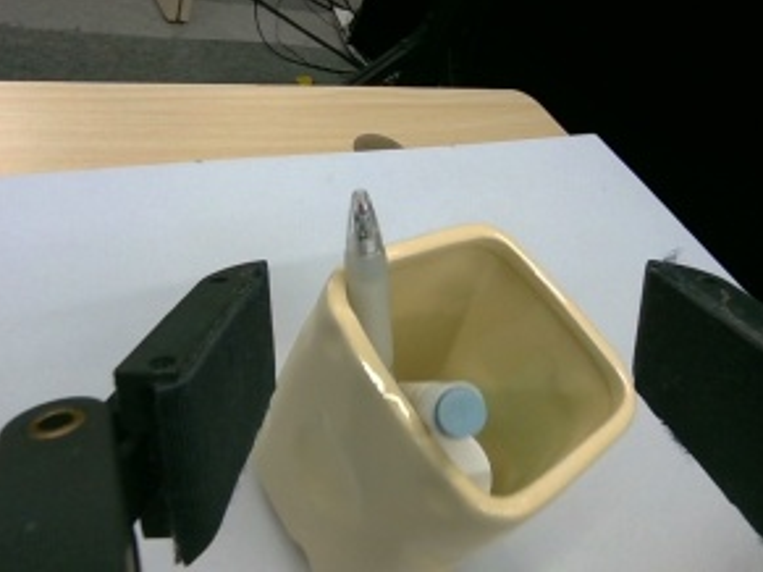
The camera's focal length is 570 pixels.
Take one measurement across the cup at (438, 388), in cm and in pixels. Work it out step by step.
True size ≈ 12.9 cm
Endpoints: (272, 507), (565, 299)
Apparent size = sqrt((565 - 272)^2 + (507 - 299)^2) = 359 px
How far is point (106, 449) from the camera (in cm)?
5.9
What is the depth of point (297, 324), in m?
0.28
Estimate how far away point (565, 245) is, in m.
0.42
